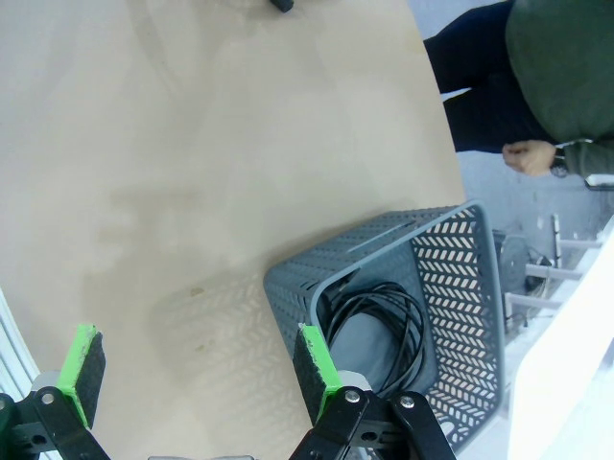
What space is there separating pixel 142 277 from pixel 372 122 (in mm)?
282

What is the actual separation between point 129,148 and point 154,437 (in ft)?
1.04

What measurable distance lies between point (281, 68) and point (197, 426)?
0.40m

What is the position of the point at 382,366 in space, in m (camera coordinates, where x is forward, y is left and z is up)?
(0.383, -0.094, -0.146)

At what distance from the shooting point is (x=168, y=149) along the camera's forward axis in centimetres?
33.5

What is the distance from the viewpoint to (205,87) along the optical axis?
0.34 metres

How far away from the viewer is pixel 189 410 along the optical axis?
33.8cm

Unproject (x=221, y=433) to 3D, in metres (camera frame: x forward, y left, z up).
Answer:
(0.340, 0.089, -0.213)

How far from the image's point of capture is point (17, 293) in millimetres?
266

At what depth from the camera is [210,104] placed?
33.8 centimetres

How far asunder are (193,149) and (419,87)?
0.25 m

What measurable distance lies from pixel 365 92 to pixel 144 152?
0.774 feet

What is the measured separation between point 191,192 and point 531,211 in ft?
6.34

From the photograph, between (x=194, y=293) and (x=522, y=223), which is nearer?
(x=194, y=293)

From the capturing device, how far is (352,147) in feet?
1.12

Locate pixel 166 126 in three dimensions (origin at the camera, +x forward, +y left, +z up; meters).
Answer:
(0.333, 0.140, 0.119)

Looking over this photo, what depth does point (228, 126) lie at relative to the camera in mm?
338

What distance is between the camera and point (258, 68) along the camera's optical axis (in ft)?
1.11

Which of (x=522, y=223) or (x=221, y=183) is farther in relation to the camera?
(x=522, y=223)

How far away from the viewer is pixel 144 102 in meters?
0.32
